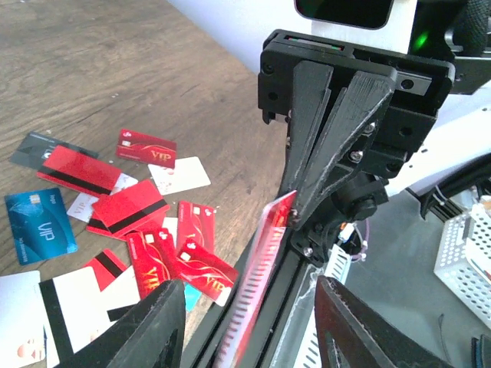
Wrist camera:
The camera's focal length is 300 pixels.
How far from the tips of my gripper is the white card at pixel [188, 175]? Give it in cm.
It's 38.5 centimeters.
How far sideways must you move the gripper to be aligned with the red VIP card at pixel [67, 168]? Give it in cm.
I'd say 23.2 centimeters left.
